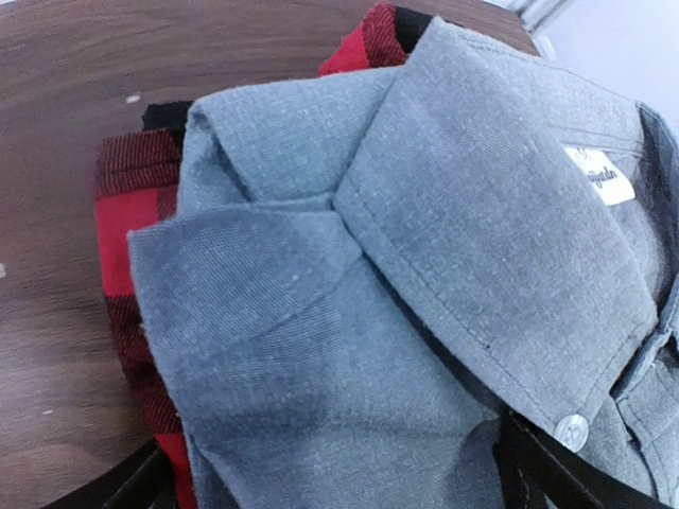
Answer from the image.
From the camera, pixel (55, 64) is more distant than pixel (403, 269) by 3.8 centimetres.
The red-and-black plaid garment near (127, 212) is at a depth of 7.3 centimetres.
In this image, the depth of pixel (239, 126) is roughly 6.7 centimetres.
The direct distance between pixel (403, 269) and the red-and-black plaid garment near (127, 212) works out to 6.4 centimetres.
